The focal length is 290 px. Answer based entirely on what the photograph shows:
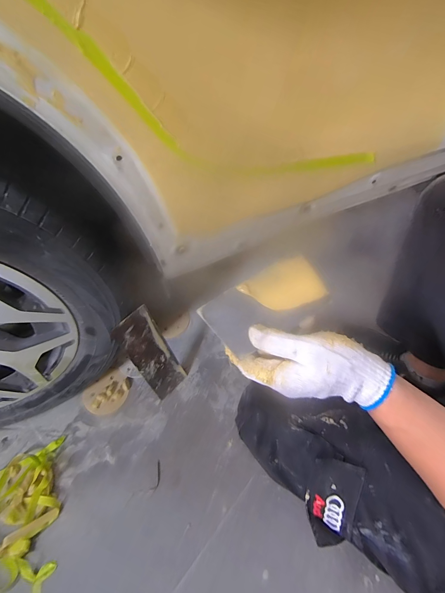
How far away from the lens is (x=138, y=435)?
0.671 meters

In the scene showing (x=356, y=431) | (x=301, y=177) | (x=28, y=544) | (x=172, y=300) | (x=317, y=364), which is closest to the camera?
(x=317, y=364)

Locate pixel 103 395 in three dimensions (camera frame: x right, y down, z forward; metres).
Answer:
(-0.305, 0.251, 0.727)

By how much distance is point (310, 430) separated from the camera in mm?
415

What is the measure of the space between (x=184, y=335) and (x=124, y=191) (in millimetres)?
540

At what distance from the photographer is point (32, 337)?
519mm

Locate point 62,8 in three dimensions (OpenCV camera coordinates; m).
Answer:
(-0.128, -0.229, 0.220)

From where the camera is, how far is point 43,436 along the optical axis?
0.665 meters

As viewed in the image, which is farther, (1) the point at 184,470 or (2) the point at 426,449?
(1) the point at 184,470

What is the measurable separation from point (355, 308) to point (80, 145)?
2.774 ft

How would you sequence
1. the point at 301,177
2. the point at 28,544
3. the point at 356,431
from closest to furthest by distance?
the point at 356,431, the point at 301,177, the point at 28,544

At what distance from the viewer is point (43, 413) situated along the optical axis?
2.281 feet

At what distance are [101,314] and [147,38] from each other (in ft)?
1.319

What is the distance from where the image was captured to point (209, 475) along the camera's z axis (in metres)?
0.644

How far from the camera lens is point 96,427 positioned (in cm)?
68.3

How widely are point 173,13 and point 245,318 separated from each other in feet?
0.992

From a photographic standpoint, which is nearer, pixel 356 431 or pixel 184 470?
pixel 356 431

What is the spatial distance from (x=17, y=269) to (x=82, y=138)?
0.722ft

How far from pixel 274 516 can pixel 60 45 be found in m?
0.788

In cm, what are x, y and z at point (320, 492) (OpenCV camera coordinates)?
(12.4, 25.2, 39.1)

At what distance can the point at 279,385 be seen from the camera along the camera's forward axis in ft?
1.018

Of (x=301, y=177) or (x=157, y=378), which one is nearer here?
(x=301, y=177)

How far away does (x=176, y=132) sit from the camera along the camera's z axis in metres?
0.324
